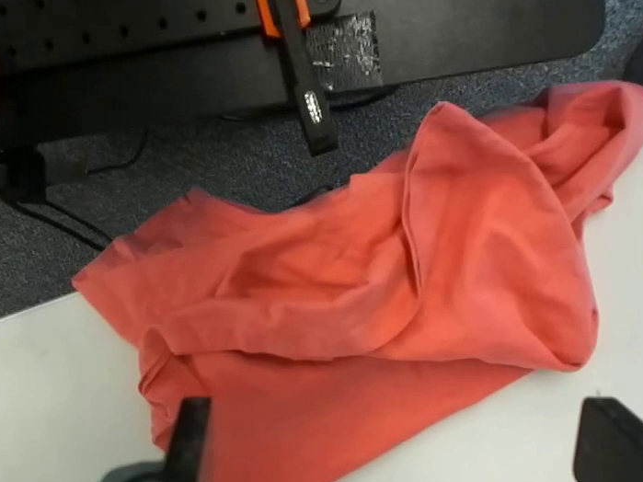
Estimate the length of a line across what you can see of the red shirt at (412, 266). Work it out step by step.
Actual size ~ 38.3 cm
Edges: (142, 395), (630, 162)
Size in pixels = sqrt((630 - 142)**2 + (395 - 162)**2) = 541 px
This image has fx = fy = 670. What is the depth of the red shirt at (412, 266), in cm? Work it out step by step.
Depth = focal length * actual size / size in pixels = 670 * 38.3 / 541 = 47.4 cm
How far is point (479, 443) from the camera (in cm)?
53.9
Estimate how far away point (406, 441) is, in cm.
54.6
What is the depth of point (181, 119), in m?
0.455
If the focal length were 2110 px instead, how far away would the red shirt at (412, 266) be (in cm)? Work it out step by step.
Depth = focal length * actual size / size in pixels = 2110 * 38.3 / 541 = 149.4 cm
